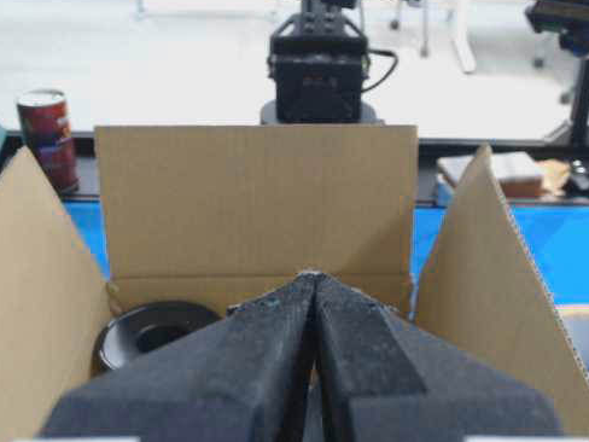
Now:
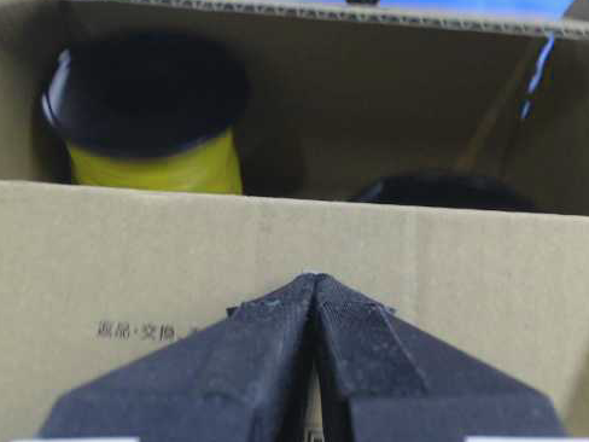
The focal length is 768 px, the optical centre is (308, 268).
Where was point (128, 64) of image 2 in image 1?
[150, 335]
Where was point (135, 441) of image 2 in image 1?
on the gripper
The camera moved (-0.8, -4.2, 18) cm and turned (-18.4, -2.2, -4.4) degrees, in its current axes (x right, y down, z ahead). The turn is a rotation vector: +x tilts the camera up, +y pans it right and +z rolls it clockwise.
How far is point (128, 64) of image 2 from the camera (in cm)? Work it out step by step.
Match in image 1: (150, 335)
Lens distortion: small
With the camera's turn undone = (150, 335) rotated by (18.4, 2.2, 4.4) degrees = (182, 74)
Disparity in x = 182 - 128 = 54 px
Pixels from centre = 182 - 308 = -126 px
Depth = (focal length * move right - pixels from centre * move ahead) / disparity = (768 * (-0.8) - (-126) * 18) / 54 = (-614.4 - (-2268)) / 54 = 1653.6 / 54 = 30.6 cm
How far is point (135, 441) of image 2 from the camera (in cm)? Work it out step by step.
Match in image 1: it moves with the camera, so can't triangulate
Estimated depth ≈ 7.0 cm
